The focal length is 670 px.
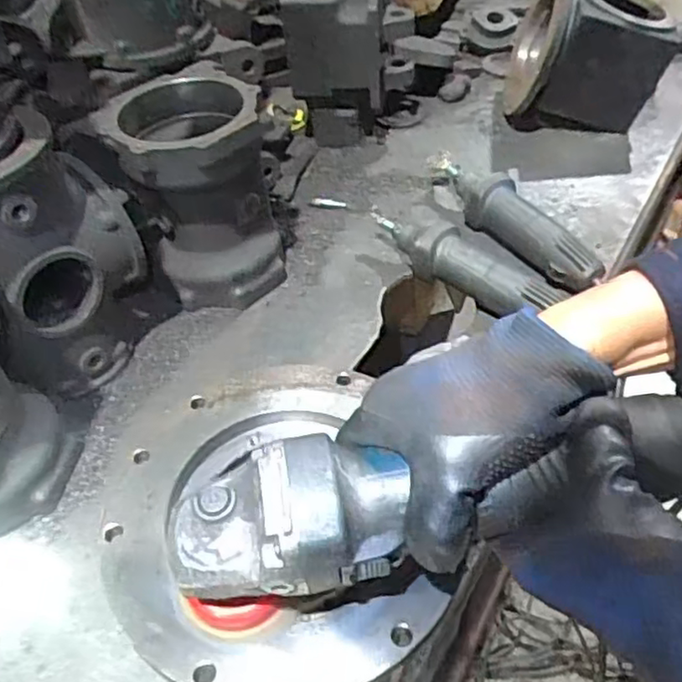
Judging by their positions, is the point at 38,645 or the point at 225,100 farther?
the point at 225,100

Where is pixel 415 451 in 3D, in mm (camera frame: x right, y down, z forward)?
(34, 51, 308)

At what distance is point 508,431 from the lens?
0.971 feet

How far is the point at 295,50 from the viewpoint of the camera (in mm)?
1037

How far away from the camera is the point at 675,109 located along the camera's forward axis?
105.5cm

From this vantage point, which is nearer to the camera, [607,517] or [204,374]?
[607,517]

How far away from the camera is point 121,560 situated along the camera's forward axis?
1.350 ft

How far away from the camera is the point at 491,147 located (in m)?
1.022

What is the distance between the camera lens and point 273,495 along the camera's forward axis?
0.314 metres

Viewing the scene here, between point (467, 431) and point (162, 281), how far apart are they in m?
0.630

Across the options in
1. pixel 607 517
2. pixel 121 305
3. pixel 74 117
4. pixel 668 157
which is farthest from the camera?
pixel 668 157

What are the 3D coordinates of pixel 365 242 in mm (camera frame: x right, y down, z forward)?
(34, -134, 906)

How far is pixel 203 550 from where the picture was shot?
1.064 feet

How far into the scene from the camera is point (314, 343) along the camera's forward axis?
2.586 ft

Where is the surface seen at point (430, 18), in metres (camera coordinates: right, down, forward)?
(0.160, -0.579, 1.195)

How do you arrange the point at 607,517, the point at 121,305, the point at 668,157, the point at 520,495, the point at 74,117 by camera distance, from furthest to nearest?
the point at 668,157, the point at 121,305, the point at 74,117, the point at 520,495, the point at 607,517

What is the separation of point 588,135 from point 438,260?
386mm

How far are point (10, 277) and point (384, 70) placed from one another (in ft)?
2.031

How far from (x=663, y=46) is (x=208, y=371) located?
739mm

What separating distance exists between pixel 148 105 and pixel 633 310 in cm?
65.9

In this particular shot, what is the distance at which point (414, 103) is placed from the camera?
1.103 m

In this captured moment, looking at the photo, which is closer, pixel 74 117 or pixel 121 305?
pixel 74 117

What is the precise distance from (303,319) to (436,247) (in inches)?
7.16
